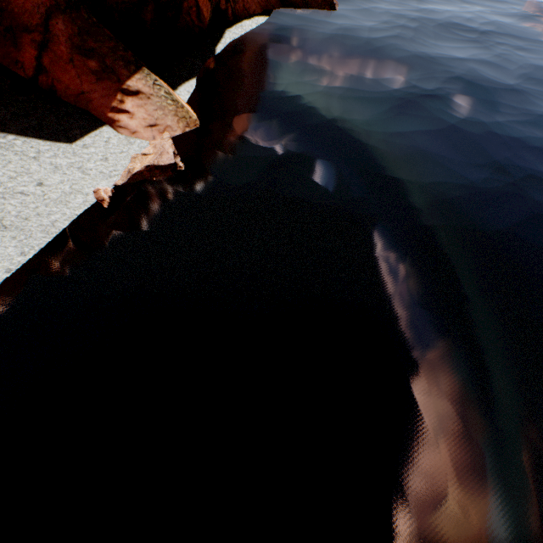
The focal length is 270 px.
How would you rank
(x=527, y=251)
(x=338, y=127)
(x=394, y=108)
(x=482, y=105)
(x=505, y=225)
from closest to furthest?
(x=527, y=251)
(x=505, y=225)
(x=338, y=127)
(x=394, y=108)
(x=482, y=105)

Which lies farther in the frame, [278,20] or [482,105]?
[278,20]

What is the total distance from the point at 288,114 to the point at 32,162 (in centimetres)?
1120

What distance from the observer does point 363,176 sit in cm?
1188

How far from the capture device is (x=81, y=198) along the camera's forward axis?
968 centimetres

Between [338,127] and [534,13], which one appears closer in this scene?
[338,127]

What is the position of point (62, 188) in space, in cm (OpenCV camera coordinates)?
(-738, -292, 958)

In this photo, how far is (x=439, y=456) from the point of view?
6391mm

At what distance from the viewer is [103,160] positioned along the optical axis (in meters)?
10.6

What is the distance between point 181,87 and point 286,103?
5650 millimetres

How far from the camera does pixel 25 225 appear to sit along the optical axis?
8672mm

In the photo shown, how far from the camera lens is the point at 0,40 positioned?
33.7 ft

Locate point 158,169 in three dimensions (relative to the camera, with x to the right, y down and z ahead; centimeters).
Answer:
(-445, -402, 1067)

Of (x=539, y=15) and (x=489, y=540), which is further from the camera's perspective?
(x=539, y=15)

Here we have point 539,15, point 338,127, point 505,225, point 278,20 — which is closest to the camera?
point 505,225

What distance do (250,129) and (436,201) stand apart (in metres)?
8.99

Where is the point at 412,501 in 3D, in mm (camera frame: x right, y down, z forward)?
(3071, 4989, 5902)

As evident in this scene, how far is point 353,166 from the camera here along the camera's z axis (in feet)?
40.0

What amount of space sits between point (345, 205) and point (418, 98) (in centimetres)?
1129

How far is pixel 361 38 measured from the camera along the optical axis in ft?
69.6

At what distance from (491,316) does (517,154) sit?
1060cm

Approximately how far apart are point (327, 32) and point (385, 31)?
17.7ft

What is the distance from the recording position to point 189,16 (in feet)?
55.5
